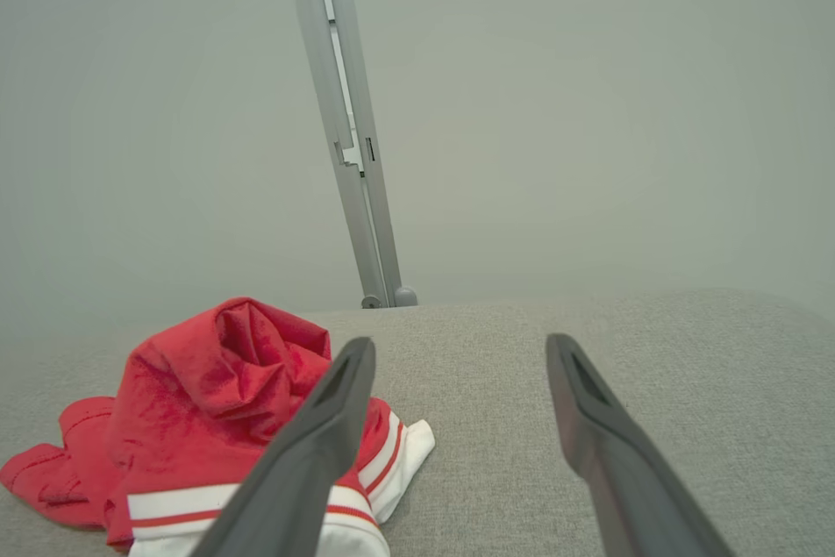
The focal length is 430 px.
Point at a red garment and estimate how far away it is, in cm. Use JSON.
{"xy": [223, 374], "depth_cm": 19.1}
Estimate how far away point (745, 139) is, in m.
0.633
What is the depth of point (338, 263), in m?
0.759
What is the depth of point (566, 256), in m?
0.742
